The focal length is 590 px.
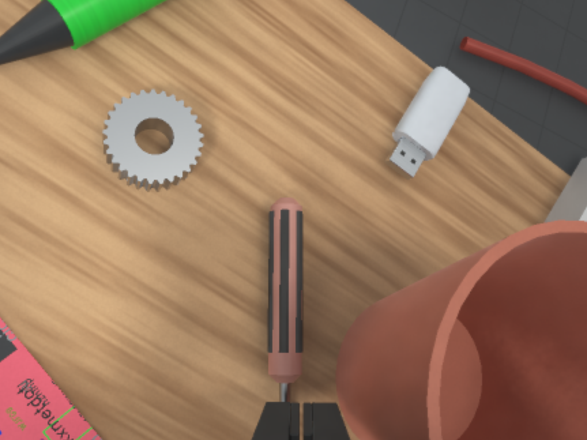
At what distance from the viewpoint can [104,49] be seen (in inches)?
8.06

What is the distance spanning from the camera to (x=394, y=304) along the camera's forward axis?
0.176 metres

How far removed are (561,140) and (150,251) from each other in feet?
0.607

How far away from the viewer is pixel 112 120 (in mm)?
189

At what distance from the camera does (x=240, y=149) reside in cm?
21.3

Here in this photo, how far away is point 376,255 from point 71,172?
0.368ft

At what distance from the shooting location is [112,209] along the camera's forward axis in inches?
7.72

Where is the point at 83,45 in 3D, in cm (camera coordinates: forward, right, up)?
(20.3, -7.2, 6.0)

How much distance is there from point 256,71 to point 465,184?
0.096 metres

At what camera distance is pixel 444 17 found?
0.827 ft

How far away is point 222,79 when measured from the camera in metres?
0.216

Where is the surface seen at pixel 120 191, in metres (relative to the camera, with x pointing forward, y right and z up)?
(0.198, -0.058, 0.010)

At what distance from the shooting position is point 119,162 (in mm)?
188

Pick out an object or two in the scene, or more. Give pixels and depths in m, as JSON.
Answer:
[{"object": "screwdriver", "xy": [285, 293], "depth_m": 0.196}, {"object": "cup", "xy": [550, 391], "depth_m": 0.194}, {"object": "gear", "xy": [162, 121], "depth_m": 0.196}, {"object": "plug", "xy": [426, 121], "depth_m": 0.227}]
